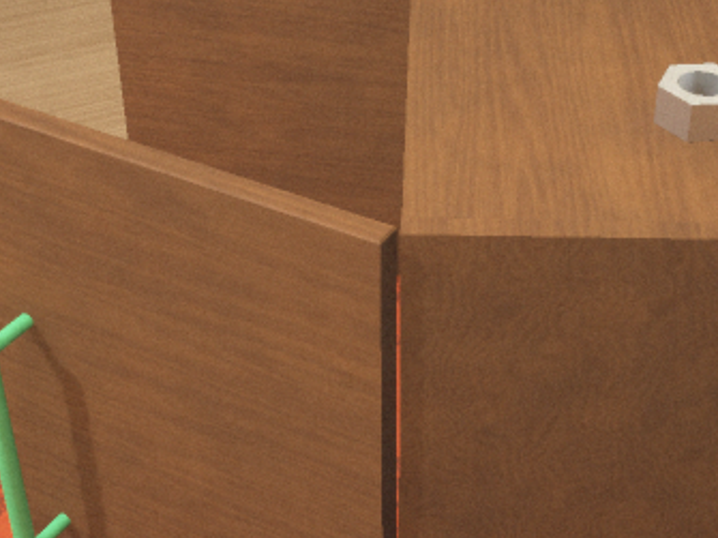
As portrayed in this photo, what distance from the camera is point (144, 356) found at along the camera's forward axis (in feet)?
2.312

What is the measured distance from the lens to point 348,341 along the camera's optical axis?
62.2 centimetres

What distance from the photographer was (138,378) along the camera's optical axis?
2.352 ft

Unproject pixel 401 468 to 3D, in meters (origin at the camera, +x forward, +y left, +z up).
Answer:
(0.664, -0.020, -0.094)

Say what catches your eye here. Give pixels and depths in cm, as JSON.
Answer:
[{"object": "nut", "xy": [699, 101], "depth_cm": 63.1}]

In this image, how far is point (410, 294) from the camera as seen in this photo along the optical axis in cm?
60.2

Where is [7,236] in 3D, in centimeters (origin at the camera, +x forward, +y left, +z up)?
(71.0, 17.0, 1.6)

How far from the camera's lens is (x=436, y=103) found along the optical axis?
672 millimetres

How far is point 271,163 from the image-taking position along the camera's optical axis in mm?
1161

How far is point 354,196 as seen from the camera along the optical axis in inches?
45.74

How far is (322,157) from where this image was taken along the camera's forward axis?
114.6 centimetres
